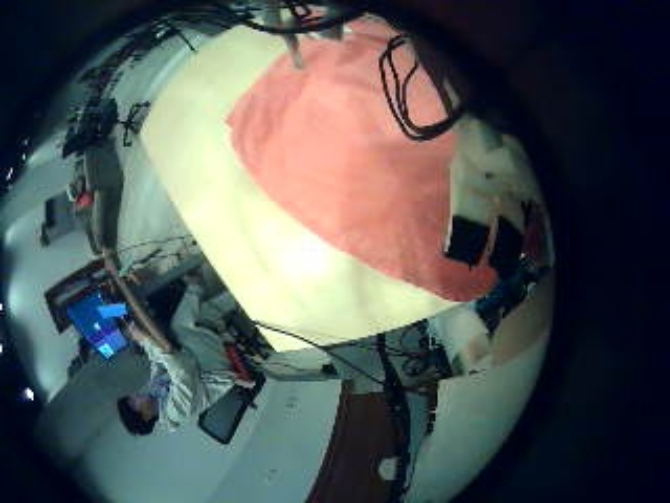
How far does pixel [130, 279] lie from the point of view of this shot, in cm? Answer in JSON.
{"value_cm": 186.3}

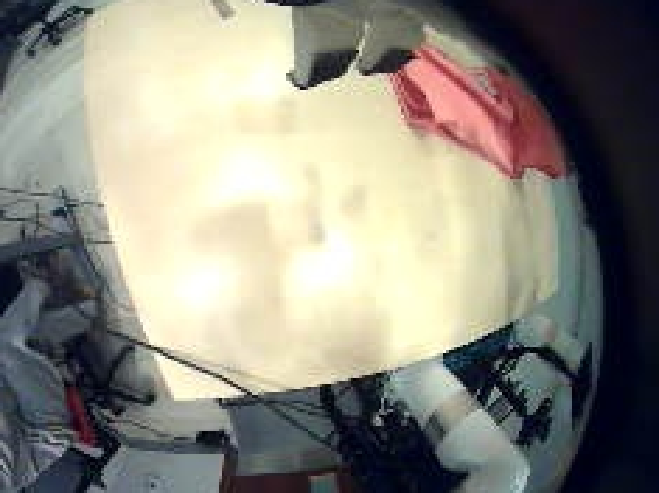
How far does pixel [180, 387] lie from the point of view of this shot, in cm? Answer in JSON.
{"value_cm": 19.7}

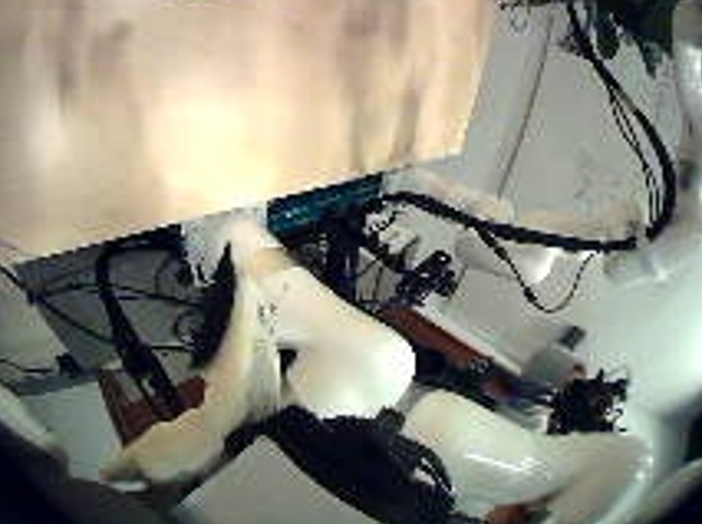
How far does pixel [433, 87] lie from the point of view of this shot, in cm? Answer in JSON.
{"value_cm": 44.9}

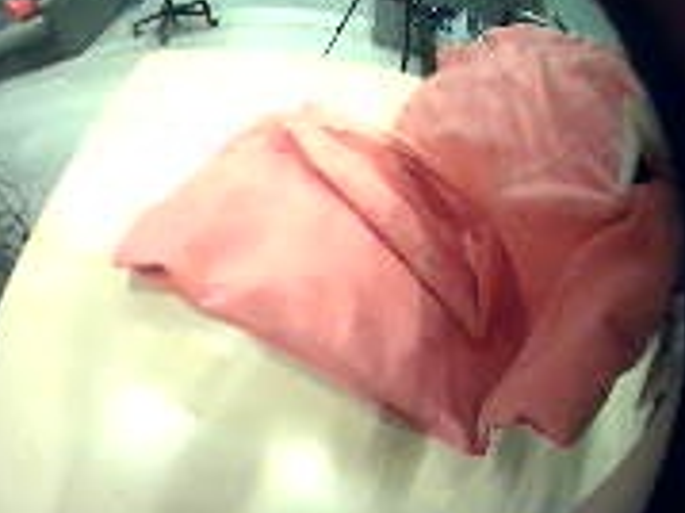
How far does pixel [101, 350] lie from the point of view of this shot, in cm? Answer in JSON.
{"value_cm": 15.7}

